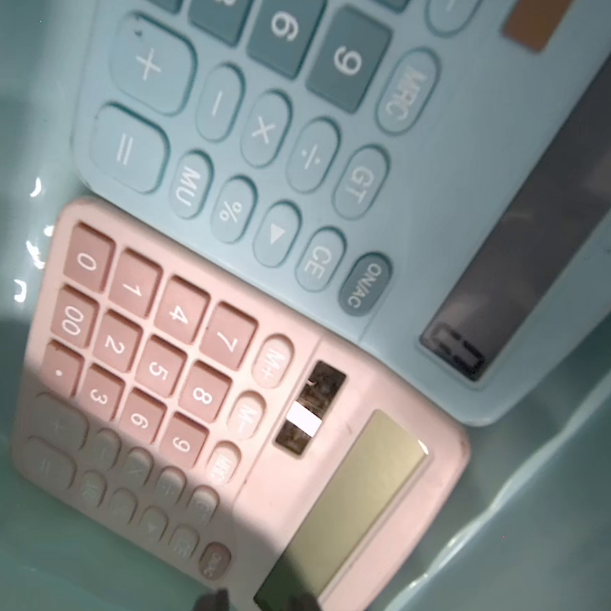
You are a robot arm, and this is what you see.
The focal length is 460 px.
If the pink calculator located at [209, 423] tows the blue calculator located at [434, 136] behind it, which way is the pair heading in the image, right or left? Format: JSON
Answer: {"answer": "left"}
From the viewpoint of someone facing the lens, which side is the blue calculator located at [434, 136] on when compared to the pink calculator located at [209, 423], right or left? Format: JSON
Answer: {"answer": "left"}
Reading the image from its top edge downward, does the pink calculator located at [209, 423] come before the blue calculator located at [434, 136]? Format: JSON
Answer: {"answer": "no"}
